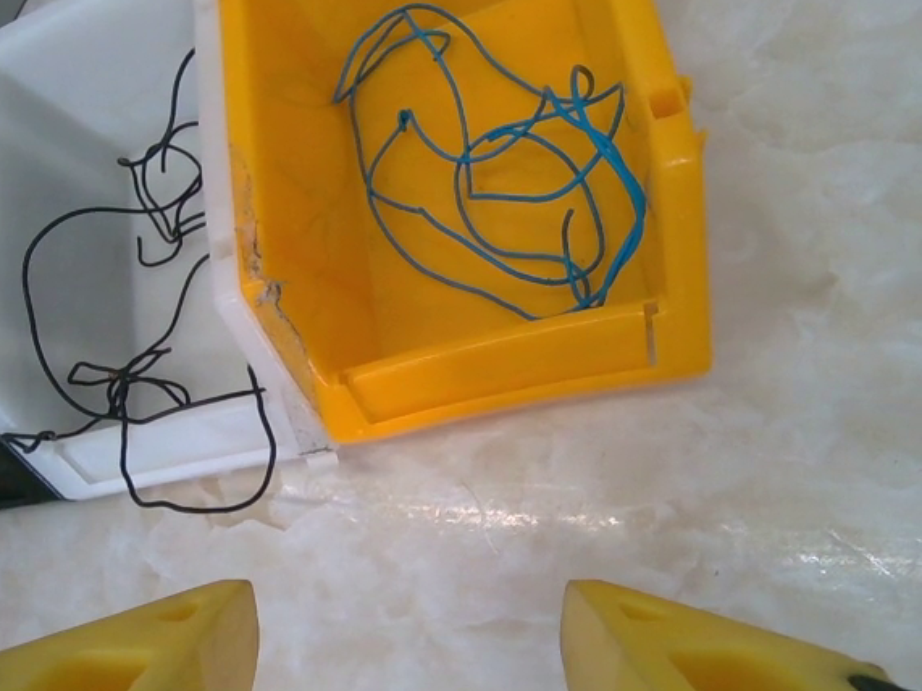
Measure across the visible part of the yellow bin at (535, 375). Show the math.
True span ≈ 13.7 cm
Opposite edges: (205, 217), (703, 188)
Span in the image = sqrt((703 - 205)^2 + (217 - 188)^2) = 499 px
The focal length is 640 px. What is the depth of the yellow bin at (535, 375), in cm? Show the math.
Depth = focal length * true span / span in the image = 640 * 13.7 / 499 = 17.6 cm
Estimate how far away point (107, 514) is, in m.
0.284
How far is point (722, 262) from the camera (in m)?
0.210
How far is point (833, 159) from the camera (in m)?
0.203
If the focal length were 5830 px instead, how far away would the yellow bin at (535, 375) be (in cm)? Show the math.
Depth = focal length * true span / span in the image = 5830 * 13.7 / 499 = 160.1 cm
